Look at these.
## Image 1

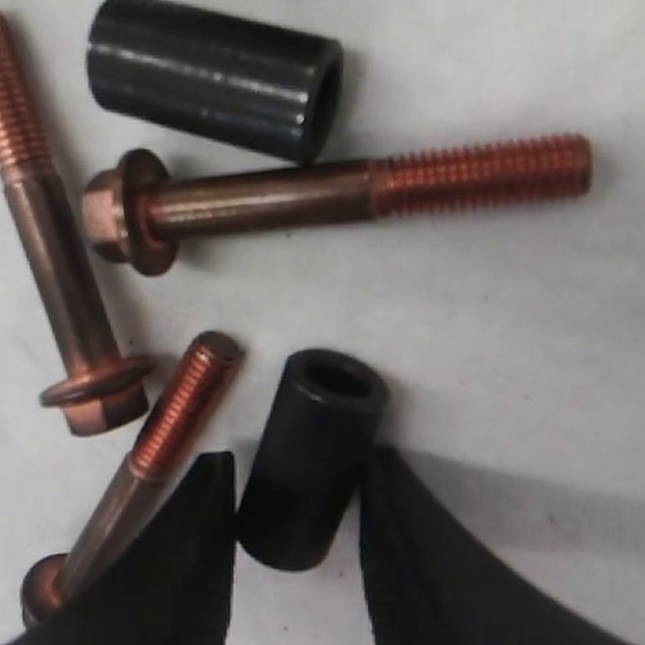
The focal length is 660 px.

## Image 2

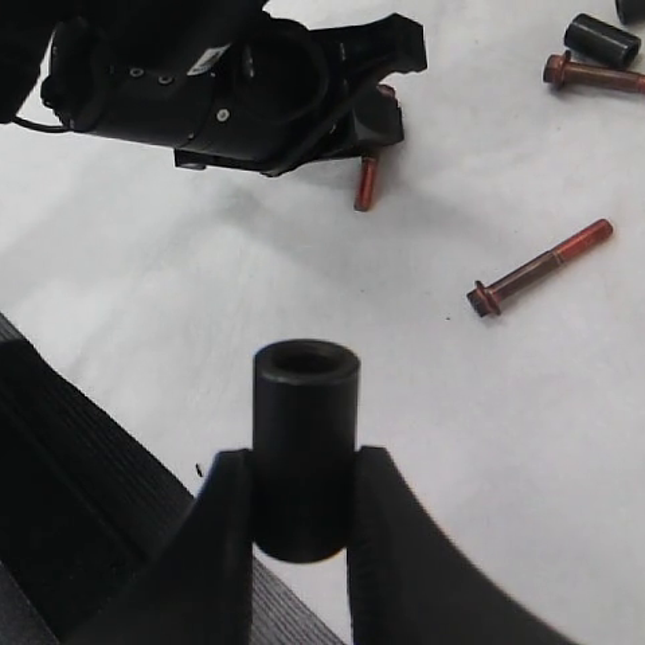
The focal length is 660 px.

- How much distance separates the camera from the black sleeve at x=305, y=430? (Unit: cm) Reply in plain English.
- About 10.2 cm from the camera.
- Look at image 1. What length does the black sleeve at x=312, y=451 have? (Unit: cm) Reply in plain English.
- Estimated 3.6 cm.
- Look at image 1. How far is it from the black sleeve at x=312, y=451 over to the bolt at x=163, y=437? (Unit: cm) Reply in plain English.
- Estimated: 2.8 cm.
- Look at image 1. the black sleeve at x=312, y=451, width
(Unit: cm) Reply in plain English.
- Probably around 1.8 cm.
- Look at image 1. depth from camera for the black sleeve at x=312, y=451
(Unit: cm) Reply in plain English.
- Its depth is about 10.2 cm.
